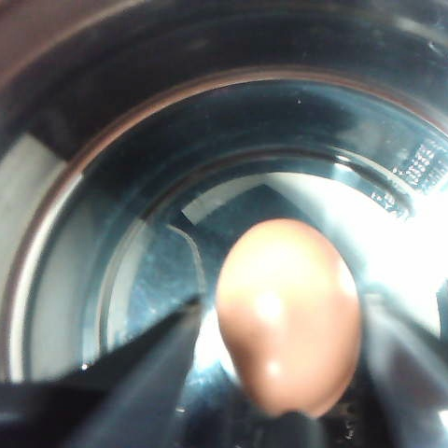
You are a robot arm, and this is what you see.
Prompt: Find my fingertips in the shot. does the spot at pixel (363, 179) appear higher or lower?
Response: The spot at pixel (363, 179) is higher in the shot.

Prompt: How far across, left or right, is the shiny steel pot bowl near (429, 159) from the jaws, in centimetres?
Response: 5.3 centimetres right to line up with the shiny steel pot bowl near (429, 159).

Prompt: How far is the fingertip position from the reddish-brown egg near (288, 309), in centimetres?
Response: I estimate 2.2 centimetres.

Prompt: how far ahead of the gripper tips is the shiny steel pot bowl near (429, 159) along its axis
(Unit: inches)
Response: Estimated 1.5 inches.

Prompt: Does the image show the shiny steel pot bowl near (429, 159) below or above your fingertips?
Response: The shiny steel pot bowl near (429, 159) appears above the fingertips in the image.

